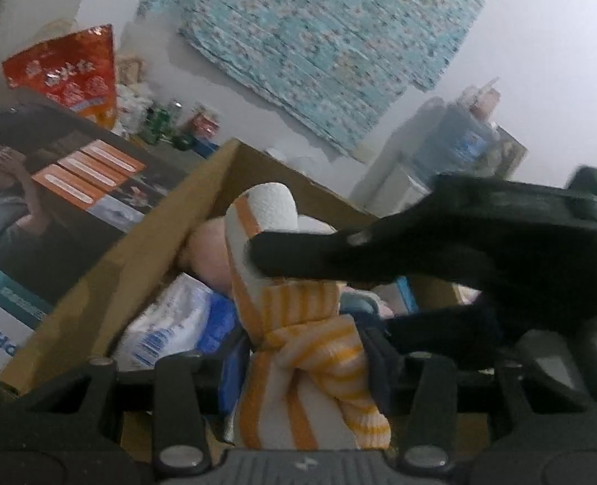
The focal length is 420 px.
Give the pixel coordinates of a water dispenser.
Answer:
(450, 144)

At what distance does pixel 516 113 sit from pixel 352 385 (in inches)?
80.88

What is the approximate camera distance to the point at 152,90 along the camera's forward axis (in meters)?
1.709

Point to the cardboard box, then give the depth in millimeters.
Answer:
[116,261], 231 millimeters

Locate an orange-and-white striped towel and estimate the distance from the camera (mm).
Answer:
(300, 349), 119 mm

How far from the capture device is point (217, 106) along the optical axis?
177.3cm

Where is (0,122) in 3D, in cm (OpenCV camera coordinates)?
(-48.1, -19.1, 52.3)

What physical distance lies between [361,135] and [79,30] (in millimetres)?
1280

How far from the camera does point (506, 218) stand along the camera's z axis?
0.108 m

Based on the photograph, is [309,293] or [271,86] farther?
[271,86]

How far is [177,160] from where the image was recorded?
5.394 feet

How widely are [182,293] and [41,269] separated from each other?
181 millimetres

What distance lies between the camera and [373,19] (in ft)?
5.202

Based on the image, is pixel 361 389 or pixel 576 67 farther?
pixel 576 67

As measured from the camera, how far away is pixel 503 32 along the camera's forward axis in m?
1.582

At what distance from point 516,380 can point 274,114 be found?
1830mm

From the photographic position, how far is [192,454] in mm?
62

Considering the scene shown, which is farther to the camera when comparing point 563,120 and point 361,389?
point 563,120

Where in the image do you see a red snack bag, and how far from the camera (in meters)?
(73, 77), 1.164 meters

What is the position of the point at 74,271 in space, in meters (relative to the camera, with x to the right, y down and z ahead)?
(-0.240, 0.031, 0.399)

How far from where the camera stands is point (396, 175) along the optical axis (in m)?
1.863
